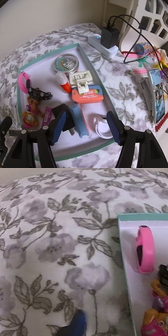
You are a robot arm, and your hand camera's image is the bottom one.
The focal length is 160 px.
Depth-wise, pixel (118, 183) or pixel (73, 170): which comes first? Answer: pixel (118, 183)
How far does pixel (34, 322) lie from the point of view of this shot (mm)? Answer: 204mm
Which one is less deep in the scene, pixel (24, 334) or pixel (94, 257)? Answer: pixel (24, 334)
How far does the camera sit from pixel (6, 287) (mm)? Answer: 245mm
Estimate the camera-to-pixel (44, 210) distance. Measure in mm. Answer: 339mm
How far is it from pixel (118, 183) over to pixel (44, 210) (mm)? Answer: 191mm
